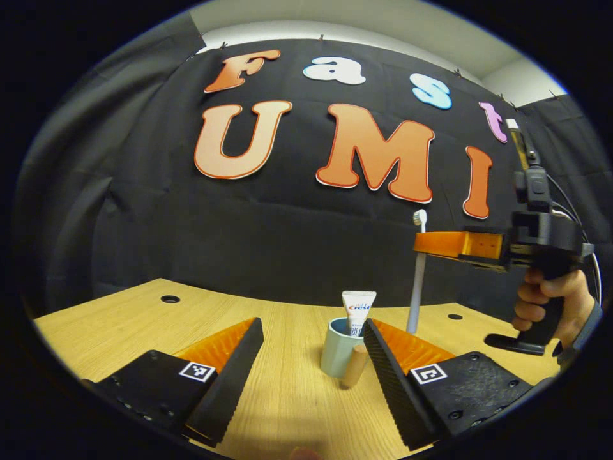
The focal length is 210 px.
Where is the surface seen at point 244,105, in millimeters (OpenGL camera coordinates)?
(-215, 491, -560)

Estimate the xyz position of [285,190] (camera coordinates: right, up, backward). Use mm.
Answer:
(-60, 129, -579)

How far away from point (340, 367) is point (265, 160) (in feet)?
1.980

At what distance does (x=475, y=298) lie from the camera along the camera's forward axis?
636 mm

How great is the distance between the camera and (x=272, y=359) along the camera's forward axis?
1.004 ft

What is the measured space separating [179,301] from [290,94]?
82.0cm

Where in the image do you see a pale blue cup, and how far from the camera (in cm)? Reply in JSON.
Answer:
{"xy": [337, 350], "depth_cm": 26.2}

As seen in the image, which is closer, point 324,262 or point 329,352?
point 329,352

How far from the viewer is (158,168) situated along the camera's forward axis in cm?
55.5

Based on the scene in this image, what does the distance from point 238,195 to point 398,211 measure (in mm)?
492

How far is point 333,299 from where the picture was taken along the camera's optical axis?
2.022 feet

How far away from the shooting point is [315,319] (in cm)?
52.0

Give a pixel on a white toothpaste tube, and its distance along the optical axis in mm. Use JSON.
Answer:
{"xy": [359, 309], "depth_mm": 260}

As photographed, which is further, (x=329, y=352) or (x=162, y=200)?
(x=162, y=200)

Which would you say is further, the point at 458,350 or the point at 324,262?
the point at 324,262

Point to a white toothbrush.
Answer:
(417, 281)

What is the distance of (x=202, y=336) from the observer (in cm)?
33.2

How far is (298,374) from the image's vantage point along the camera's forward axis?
0.267m

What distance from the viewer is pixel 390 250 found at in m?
0.605

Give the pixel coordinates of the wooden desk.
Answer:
[286, 396]

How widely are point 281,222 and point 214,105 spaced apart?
560mm
